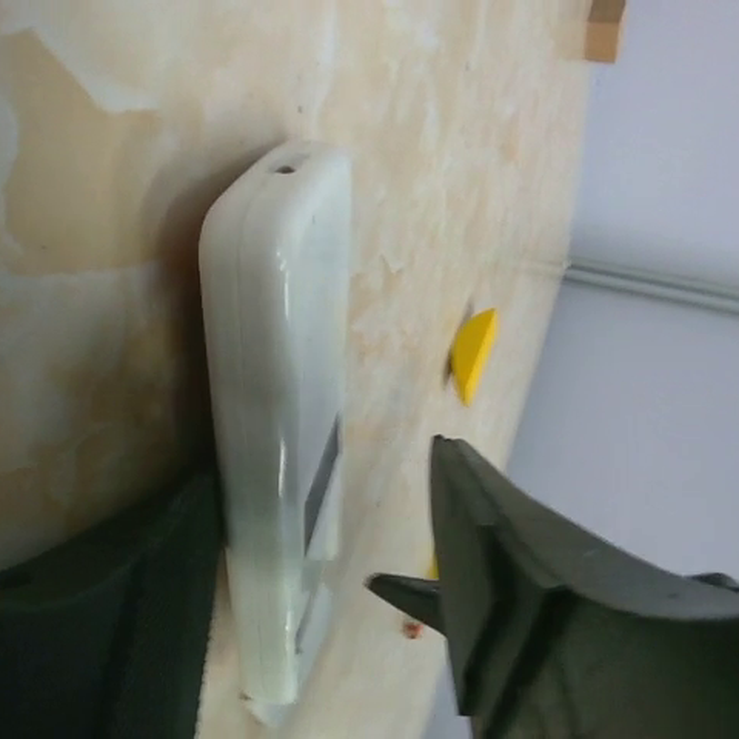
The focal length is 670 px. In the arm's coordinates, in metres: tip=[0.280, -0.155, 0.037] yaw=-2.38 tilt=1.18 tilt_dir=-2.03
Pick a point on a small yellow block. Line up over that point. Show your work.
Small yellow block: at (471, 347)
Going straight down, the gripper lands at: (320, 451)
Offset right in the picture ≈ 0.205 m
Offset up in the picture ≈ -0.079 m, ignoring height (the point only appears above the landing spot because of the viewpoint)
Picture right, in the arm's axes = (cos(yaw), sin(yaw)) = (cos(-2.38), sin(-2.38)) = (-0.724, -0.690)
Picture up, in the arm's axes = (-sin(yaw), cos(yaw)) = (0.690, -0.724)
Move = offset right · picture right + offset up · picture up = 0.205 · (-0.724, -0.690) + (-0.079) · (0.690, -0.724) = (-0.203, -0.084) m
New position = tip + move = (0.280, -0.155) + (-0.203, -0.084) = (0.077, -0.239) m
Length of the move = √((-0.203)² + (-0.084)²) = 0.220 m
Lined up already (within 0.02 m)? 0.220 ≥ 0.02, so no
